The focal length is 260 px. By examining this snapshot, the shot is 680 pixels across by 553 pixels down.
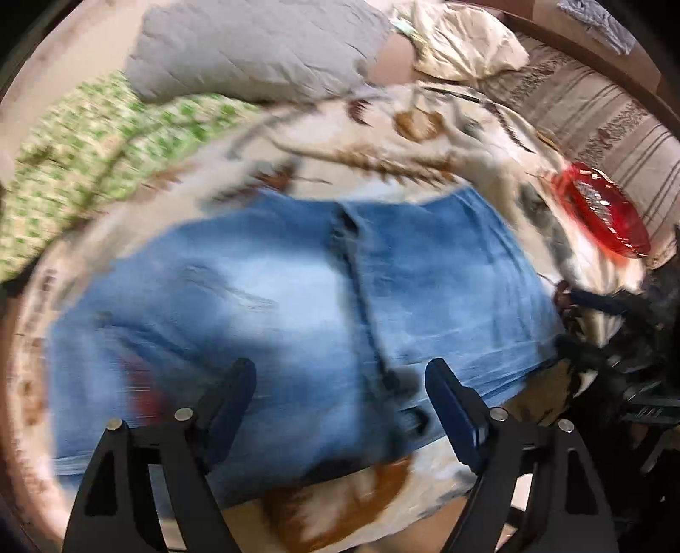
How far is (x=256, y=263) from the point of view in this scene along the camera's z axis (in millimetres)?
174

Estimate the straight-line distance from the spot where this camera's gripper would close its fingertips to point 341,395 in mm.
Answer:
35

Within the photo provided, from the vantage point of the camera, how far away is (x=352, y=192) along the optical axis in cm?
27.2

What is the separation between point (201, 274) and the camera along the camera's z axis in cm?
16.1

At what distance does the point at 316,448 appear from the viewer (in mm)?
132

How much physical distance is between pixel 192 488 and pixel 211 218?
0.186m

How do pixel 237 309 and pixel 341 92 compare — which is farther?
pixel 341 92

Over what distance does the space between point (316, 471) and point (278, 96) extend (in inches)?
22.37

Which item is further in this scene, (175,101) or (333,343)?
(175,101)

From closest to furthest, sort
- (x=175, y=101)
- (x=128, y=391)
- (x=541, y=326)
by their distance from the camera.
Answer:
(x=128, y=391)
(x=541, y=326)
(x=175, y=101)

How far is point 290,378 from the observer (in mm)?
152

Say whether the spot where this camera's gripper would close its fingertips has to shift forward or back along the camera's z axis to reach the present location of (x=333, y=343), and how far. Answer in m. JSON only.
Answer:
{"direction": "forward", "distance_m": 0.032}

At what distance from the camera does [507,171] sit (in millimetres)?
228

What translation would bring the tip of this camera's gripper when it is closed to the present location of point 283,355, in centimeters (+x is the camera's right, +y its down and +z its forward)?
(-3.4, 0.4, 2.5)

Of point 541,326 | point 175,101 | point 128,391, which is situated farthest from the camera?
point 175,101

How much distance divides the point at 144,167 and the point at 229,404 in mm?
451

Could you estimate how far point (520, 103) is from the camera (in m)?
0.403

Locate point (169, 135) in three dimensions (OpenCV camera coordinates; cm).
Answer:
(-30.8, -28.6, 33.7)

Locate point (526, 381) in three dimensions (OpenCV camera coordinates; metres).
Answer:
(0.156, 0.074, 0.167)

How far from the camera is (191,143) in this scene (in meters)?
0.362

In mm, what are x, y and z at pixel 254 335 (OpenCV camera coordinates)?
(-52, 27, 156)

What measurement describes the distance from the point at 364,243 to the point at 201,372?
14.1 cm

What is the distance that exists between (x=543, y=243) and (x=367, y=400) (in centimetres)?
25.3

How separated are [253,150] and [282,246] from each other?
250 mm

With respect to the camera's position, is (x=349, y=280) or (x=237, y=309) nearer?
(x=237, y=309)

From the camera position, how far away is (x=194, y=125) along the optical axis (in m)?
0.363

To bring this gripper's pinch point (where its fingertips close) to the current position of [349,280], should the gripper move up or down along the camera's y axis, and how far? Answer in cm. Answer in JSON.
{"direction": "up", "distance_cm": 4.4}
